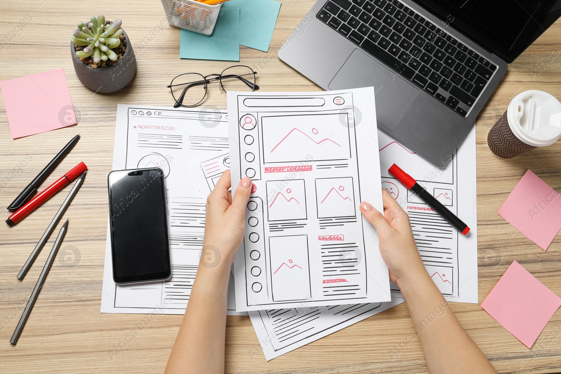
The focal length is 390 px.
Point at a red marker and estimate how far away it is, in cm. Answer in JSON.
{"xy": [428, 198], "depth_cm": 57.0}
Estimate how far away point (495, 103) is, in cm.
59.7
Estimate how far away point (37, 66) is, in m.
0.563
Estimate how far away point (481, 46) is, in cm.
58.3
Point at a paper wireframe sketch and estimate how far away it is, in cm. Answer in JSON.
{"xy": [307, 198], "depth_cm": 53.7}
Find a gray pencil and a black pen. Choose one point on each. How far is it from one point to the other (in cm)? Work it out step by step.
Gray pencil: at (40, 283), depth ≈ 51.9 cm
Black pen: at (41, 176), depth ≈ 53.9 cm
Gap in the image plane ≈ 14.3 cm
Depth gap = 53.9 - 51.9 = 2.0 cm
Distance = sqrt(gap in the image plane^2 + depth gap^2) = sqrt(14.3^2 + 2.0^2) = 14.4 cm
